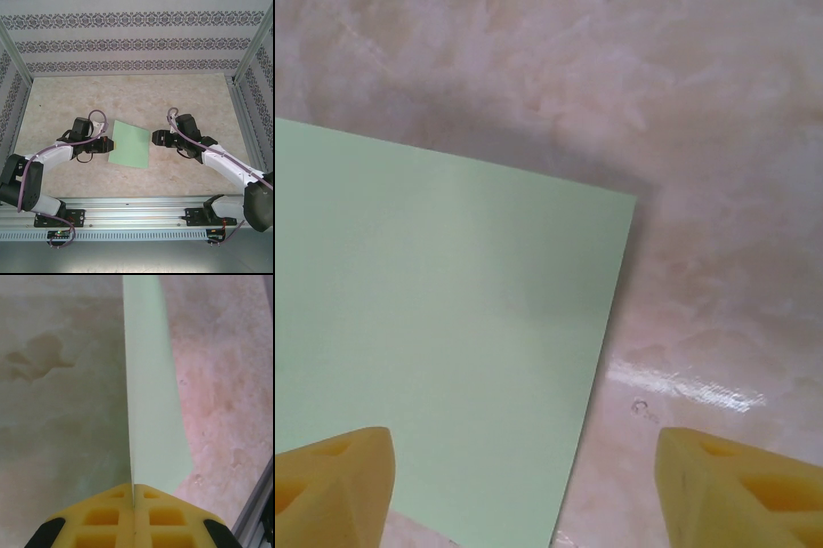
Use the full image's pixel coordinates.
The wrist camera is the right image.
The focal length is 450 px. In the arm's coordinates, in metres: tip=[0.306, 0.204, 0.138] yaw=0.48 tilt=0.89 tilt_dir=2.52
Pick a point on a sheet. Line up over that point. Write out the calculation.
Sheet: pixel (421, 344)
Spot straight below the gripper: (660, 434)
Error right in the picture ≈ -0.091 m
Error up in the picture ≈ 0.040 m
Picture right, in the arm's axes = (cos(yaw), sin(yaw)) = (cos(0.48), sin(0.48)) = (0.887, 0.462)
Picture up, in the arm's axes = (-sin(yaw), cos(yaw)) = (-0.462, 0.887)
Move = error right × picture right + error up × picture up = -0.091 × (0.887, 0.462) + 0.040 × (-0.462, 0.887) = (-0.099, -0.007) m
New position = tip + move = (0.306, 0.204) + (-0.099, -0.007) = (0.207, 0.197) m
Distance to move = √((-0.099)² + (-0.007)²) = 0.099 m
Already lined up (within 0.02 m)? 0.099 ≥ 0.02, so no
